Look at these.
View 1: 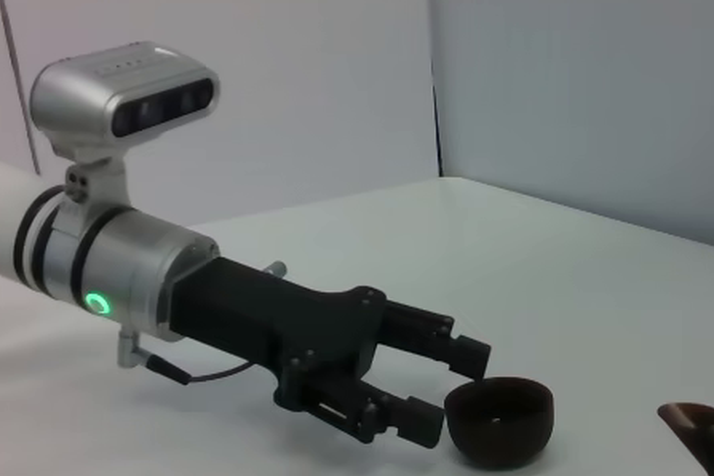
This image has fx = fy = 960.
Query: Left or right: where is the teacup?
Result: right
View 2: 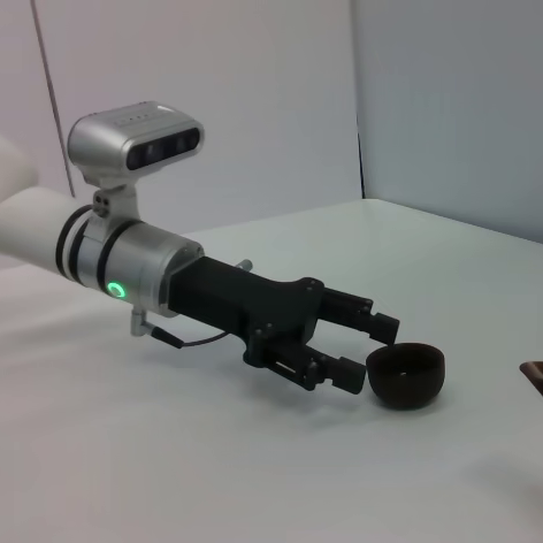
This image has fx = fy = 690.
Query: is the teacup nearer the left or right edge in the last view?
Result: right
